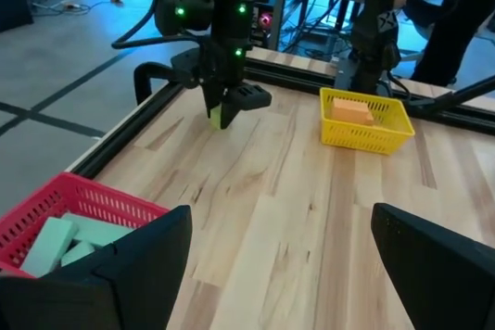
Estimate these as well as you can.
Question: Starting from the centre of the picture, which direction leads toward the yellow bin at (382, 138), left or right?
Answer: right

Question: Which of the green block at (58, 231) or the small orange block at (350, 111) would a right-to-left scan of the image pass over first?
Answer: the small orange block

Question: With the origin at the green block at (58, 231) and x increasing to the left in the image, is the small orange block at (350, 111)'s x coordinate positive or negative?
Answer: negative

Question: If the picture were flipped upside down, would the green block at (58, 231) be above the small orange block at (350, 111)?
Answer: yes

